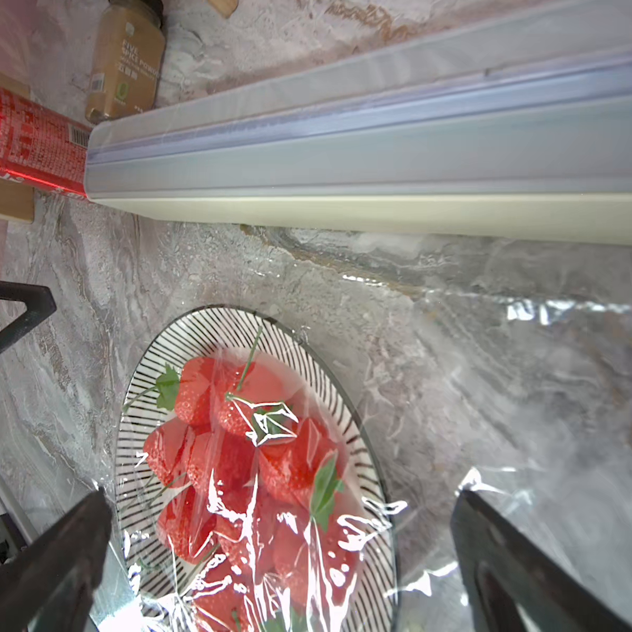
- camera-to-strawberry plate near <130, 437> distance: 25.7 cm
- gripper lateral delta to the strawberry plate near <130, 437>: left by 10.7 cm
